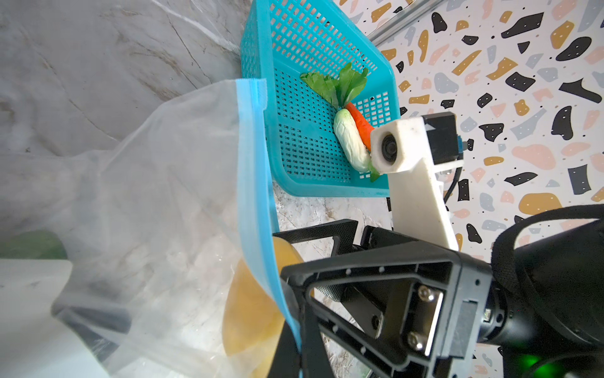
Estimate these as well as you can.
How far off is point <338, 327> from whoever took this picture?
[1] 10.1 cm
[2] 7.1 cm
1
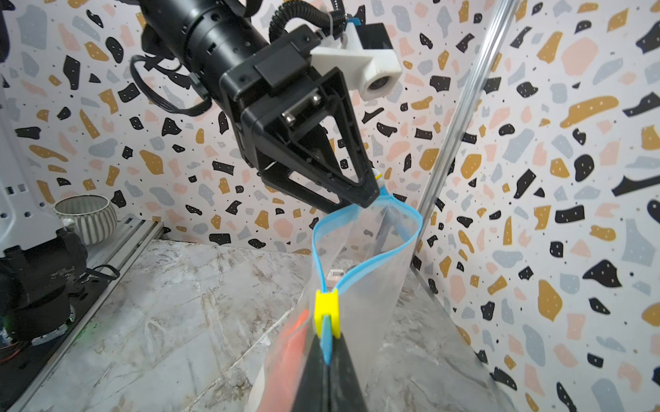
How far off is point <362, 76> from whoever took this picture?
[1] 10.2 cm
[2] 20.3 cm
2
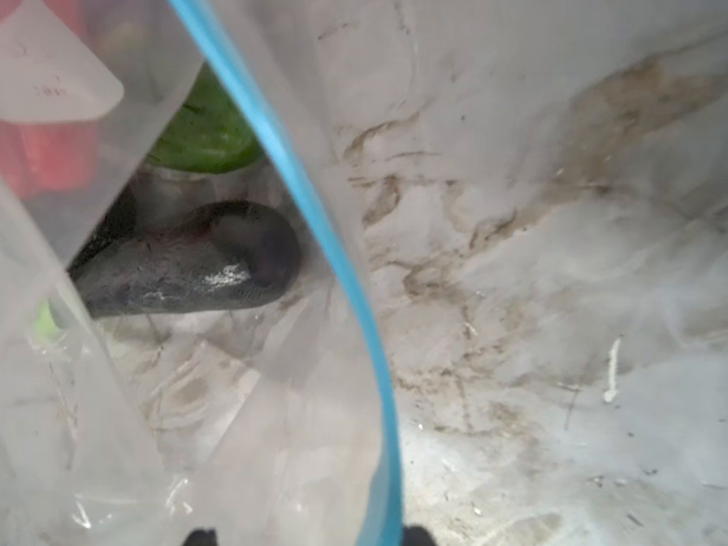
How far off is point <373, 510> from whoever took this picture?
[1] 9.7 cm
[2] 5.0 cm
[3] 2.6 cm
1
